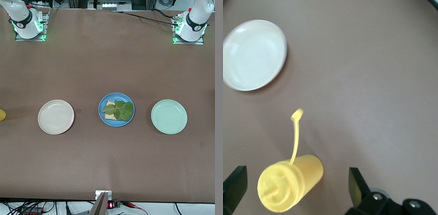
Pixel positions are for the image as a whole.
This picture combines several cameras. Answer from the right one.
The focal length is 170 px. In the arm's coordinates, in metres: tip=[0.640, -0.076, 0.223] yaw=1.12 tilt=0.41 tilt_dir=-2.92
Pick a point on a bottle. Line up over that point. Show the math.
Bottle: at (289, 182)
Going straight down, the gripper lands at: (332, 155)
Gap right in the image ≈ -0.032 m
Gap up in the image ≈ -0.023 m
Image right, in the arm's axes = (cos(yaw), sin(yaw)) = (cos(1.12), sin(1.12)) = (0.436, 0.900)
Image up, in the arm's axes = (-sin(yaw), cos(yaw)) = (-0.900, 0.436)
Move = gap right × image right + gap up × image up = -0.032 × (0.436, 0.900) + (-0.023) × (-0.900, 0.436) = (0.007, -0.039) m
Target = tip + move = (0.640, -0.076) + (0.007, -0.039) = (0.647, -0.115) m
Length of the move = √(0.007² + (-0.039)²) = 0.040 m
Lined up before the move (within 0.02 m)? 0.040 ≥ 0.02, so no
